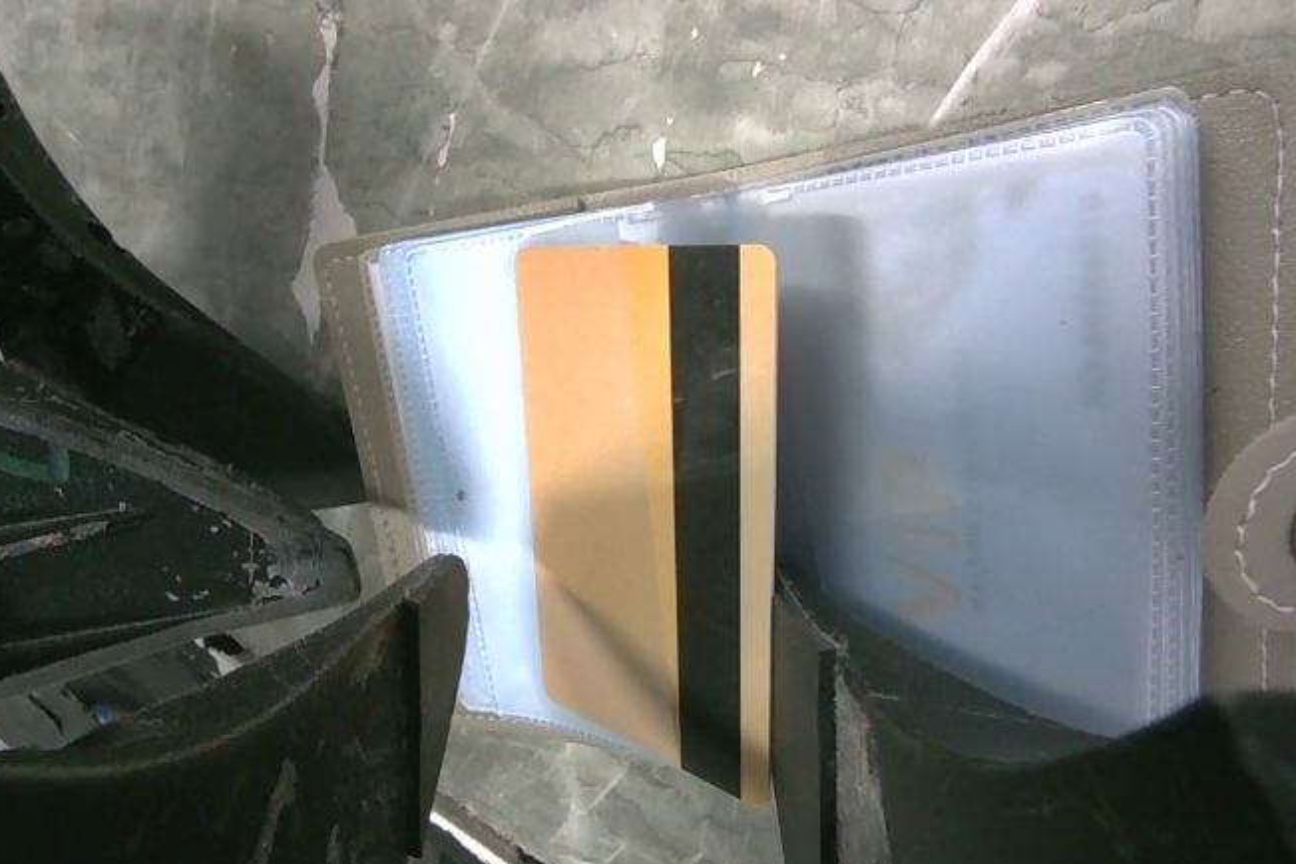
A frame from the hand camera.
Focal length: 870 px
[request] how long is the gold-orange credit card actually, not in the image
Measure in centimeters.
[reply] 8.4 cm
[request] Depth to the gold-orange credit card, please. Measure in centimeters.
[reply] 12.7 cm
